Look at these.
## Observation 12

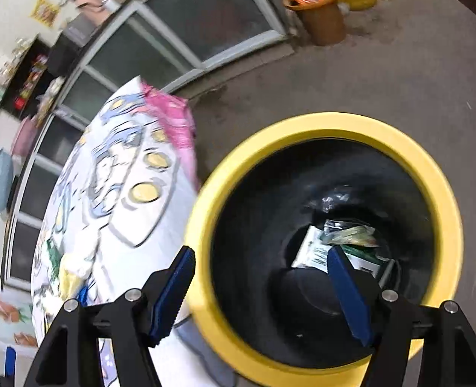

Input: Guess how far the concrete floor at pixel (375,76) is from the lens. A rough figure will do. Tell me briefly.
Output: Roughly 71 centimeters from the viewpoint.
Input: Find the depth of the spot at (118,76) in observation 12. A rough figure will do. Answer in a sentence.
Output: The depth is 115 centimeters.
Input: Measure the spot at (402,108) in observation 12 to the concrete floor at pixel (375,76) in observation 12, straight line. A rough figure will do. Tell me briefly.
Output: About 20 centimeters.
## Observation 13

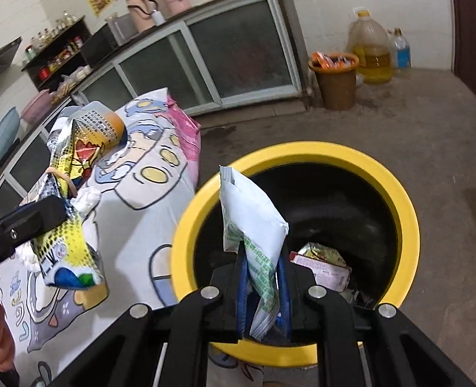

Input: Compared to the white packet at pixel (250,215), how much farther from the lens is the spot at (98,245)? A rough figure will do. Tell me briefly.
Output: Around 14 centimeters deeper.
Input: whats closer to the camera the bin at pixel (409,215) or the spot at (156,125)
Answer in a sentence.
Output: It's the bin at pixel (409,215).
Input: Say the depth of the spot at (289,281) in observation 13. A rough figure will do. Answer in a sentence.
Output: That's 8 centimeters.
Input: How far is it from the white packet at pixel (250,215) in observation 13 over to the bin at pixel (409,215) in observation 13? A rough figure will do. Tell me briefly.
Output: Close to 17 centimeters.
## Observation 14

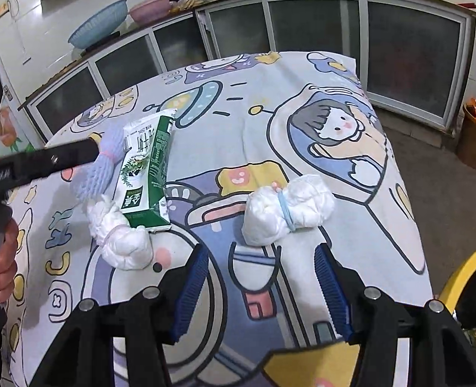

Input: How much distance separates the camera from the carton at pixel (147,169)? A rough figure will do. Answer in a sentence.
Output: I'd say 24 centimeters.
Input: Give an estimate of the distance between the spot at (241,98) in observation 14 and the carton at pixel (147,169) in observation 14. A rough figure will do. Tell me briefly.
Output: ~21 centimeters
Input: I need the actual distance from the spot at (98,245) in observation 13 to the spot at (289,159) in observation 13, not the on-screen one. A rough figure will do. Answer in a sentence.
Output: It's about 28 centimeters.
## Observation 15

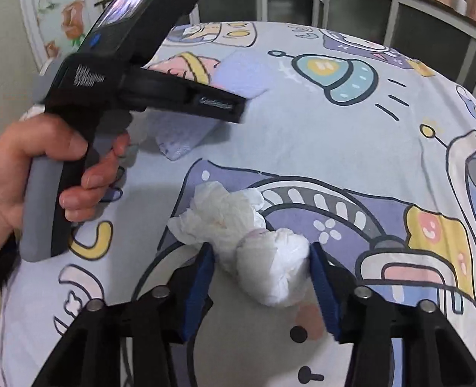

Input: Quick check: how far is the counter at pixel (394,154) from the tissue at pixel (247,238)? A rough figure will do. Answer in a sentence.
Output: That's roughly 16 centimeters.
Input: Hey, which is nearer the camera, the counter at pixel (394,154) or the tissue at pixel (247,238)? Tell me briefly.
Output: The tissue.
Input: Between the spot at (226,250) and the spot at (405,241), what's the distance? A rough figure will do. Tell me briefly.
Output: Close to 12 centimeters.
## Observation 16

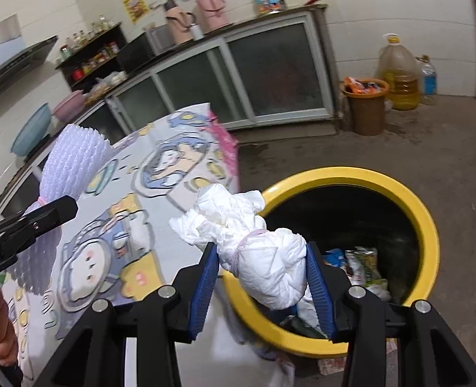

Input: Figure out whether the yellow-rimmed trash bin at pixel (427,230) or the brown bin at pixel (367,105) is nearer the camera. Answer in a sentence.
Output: The closer one is the yellow-rimmed trash bin.
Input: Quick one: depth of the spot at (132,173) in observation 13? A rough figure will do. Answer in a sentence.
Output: The camera is 34 centimeters from the spot at (132,173) in observation 13.
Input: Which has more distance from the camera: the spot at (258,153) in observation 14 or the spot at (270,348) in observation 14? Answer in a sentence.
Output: I'd go with the spot at (258,153) in observation 14.
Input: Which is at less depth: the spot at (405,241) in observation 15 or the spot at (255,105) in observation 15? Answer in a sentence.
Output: The spot at (405,241) in observation 15 is in front.
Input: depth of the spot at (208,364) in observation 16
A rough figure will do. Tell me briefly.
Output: 17 centimeters from the camera.
